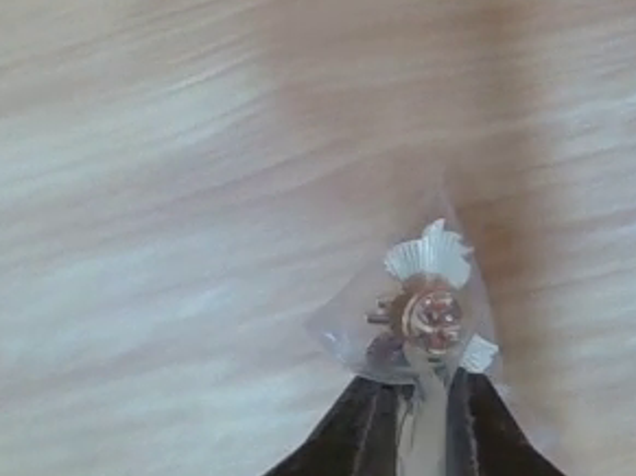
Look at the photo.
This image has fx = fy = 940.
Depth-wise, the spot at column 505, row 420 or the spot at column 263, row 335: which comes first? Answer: The spot at column 505, row 420 and the spot at column 263, row 335 differ in depth, and the closer of them is the spot at column 505, row 420.
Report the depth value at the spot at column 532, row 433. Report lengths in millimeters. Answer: From the viewpoint of this photo, the spot at column 532, row 433 is 161mm away.
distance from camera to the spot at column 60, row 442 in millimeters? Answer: The camera sees the spot at column 60, row 442 at a depth of 177mm.
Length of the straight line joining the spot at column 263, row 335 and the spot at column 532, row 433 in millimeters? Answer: Taking depth into account, the spot at column 263, row 335 and the spot at column 532, row 433 are 50mm apart.
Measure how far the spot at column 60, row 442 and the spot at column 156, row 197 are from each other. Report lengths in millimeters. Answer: The distance separating the spot at column 60, row 442 and the spot at column 156, row 197 is roughly 50mm.
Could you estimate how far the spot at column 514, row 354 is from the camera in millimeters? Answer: The spot at column 514, row 354 is at a depth of 159mm.
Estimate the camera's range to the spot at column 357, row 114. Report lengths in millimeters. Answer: The depth of the spot at column 357, row 114 is 155mm.
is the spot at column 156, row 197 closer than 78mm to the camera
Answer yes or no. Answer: No.
